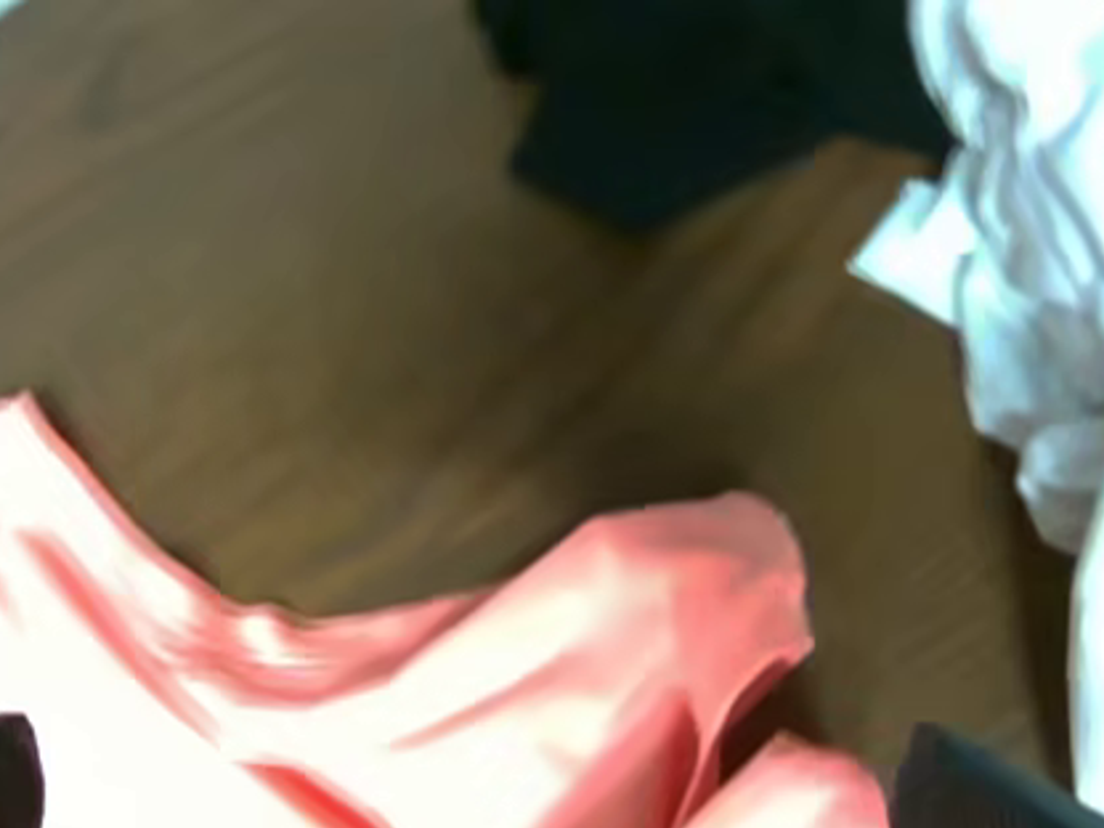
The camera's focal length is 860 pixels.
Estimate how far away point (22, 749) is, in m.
0.092
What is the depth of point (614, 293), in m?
0.293
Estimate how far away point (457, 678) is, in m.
0.264
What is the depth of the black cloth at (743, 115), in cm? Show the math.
Actual size ≈ 13.1 cm
Edges: (534, 115), (938, 115)
Apparent size = 938 - 534 = 404 px
Depth = focal length × actual size / apparent size = 860 × 13.1 / 404 = 27.9 cm
